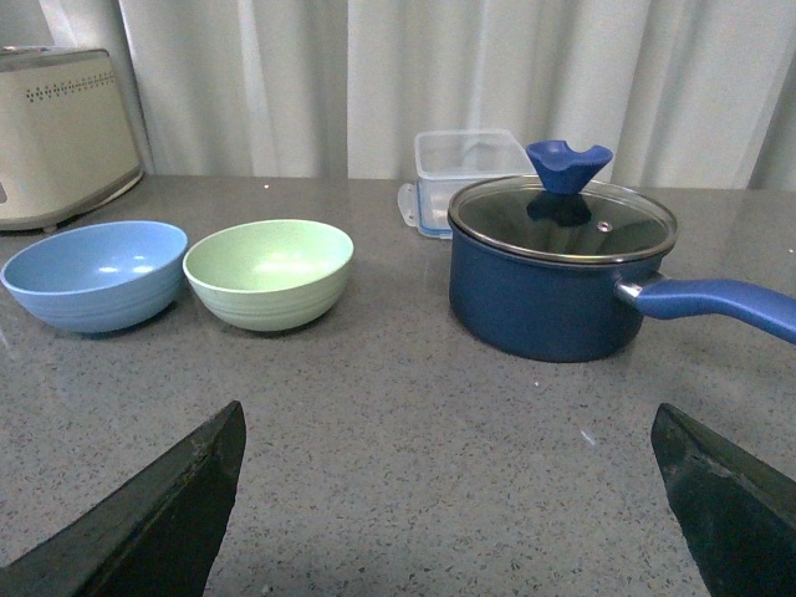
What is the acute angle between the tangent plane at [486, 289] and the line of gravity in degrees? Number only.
3
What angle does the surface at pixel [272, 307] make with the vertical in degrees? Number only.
13
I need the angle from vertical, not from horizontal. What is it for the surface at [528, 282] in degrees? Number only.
4
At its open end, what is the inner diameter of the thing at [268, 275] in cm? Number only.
13
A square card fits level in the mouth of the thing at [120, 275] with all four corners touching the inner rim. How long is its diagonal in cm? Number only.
13
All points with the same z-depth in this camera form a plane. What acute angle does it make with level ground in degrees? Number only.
59
